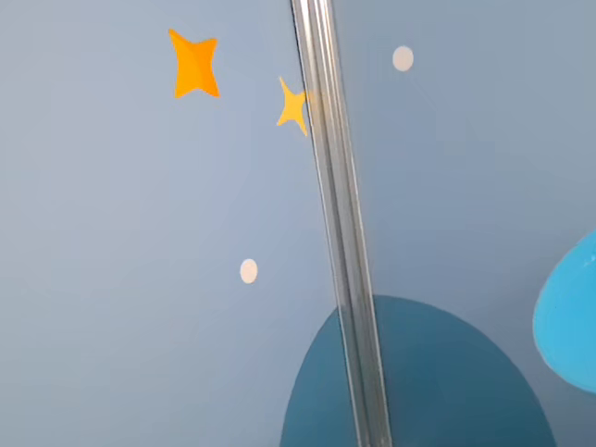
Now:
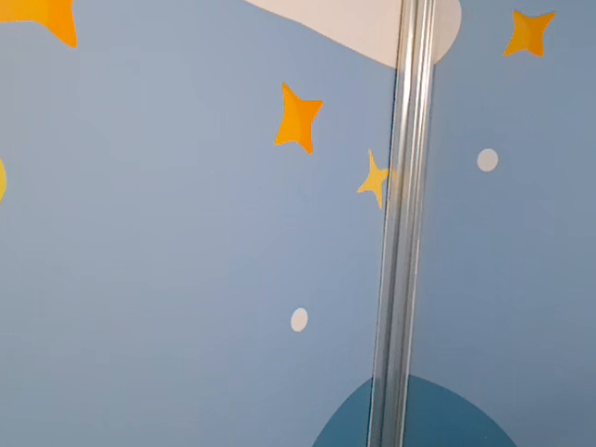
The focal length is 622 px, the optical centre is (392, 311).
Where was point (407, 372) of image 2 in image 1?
[370, 293]
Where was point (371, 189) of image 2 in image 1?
[291, 117]
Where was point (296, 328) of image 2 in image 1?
[247, 280]
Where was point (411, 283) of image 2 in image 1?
[355, 204]
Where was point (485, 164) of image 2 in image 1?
[401, 63]
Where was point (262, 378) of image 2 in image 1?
[226, 337]
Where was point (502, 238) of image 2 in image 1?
[434, 137]
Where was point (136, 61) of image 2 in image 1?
out of view
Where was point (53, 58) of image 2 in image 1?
out of view
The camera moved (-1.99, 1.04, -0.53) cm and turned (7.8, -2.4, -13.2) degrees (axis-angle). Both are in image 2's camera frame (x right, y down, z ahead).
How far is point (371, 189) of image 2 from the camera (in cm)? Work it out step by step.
Same point in image 1: (291, 117)
Lens distortion: small, but non-square pixels can throw off triangulation
Estimated depth ≈ 72.9 cm
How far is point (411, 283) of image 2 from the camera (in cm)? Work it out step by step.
Same point in image 1: (355, 204)
Lens distortion: small, but non-square pixels can throw off triangulation
Estimated depth ≈ 78.2 cm
